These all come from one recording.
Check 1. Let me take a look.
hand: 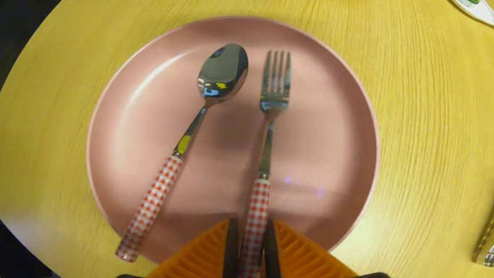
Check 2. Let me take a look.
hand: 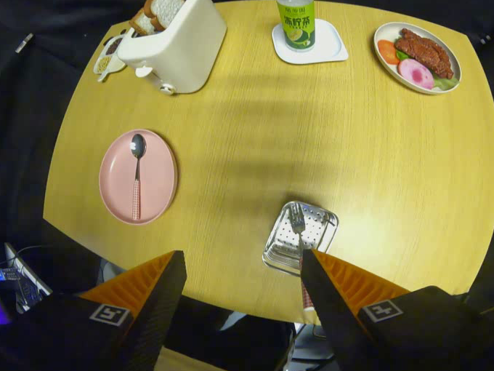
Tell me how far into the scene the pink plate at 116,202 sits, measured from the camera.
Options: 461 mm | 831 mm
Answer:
461 mm
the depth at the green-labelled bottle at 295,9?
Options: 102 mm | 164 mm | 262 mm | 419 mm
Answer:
262 mm
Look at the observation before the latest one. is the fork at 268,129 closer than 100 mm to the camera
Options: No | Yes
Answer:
No
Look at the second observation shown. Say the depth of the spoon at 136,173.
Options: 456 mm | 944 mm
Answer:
456 mm
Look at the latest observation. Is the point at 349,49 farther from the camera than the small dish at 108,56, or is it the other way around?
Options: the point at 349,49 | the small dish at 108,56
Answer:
the small dish at 108,56
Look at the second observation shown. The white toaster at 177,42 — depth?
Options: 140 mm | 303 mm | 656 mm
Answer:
303 mm
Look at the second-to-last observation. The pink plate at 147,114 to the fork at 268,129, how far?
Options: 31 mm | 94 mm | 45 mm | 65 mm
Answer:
94 mm
